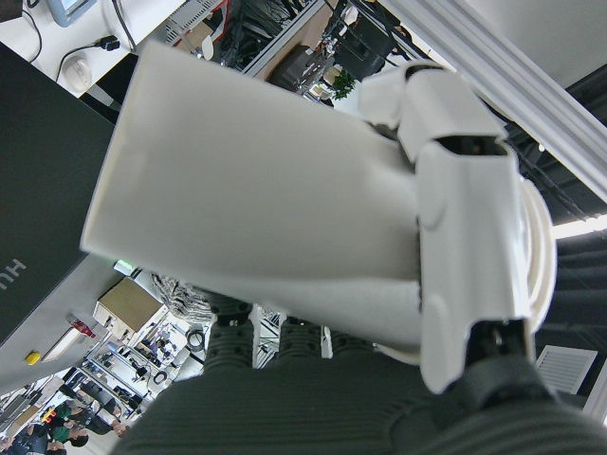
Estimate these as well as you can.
Of the point at (317,326) and the point at (128,114), the camera is farther from the point at (317,326).
Measured from the camera, the point at (354,384) is 86 mm away.
The point at (384,286) lies at roughly 105 mm from the camera.
As far as I can tell, the point at (514,304) is 74 mm from the camera.
Between the point at (312,349) and the point at (129,255), the one that lies farther from the camera is the point at (312,349).
